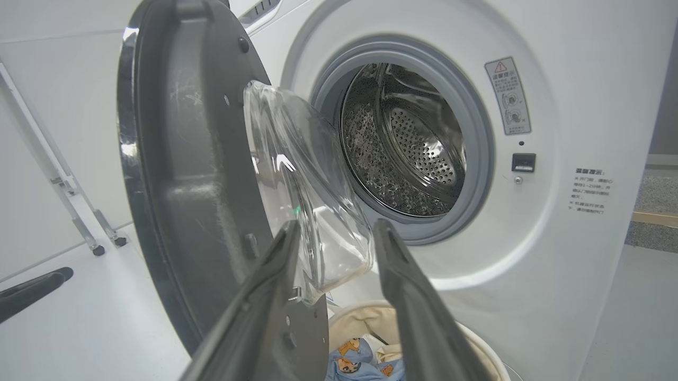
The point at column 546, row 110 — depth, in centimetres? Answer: approximately 24.6 centimetres
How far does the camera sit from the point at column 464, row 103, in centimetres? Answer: approximately 29.9 centimetres
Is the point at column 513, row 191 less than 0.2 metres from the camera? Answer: no
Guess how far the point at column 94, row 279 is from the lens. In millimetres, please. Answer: approximately 1179 millimetres
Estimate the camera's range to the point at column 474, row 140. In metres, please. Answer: approximately 0.307 metres
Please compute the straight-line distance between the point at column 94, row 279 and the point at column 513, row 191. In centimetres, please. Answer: approximately 164.9 centimetres
